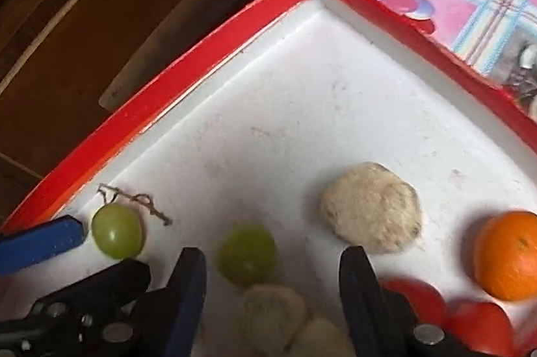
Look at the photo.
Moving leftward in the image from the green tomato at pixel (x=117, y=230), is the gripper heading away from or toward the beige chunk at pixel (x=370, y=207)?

away from

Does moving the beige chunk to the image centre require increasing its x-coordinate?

no

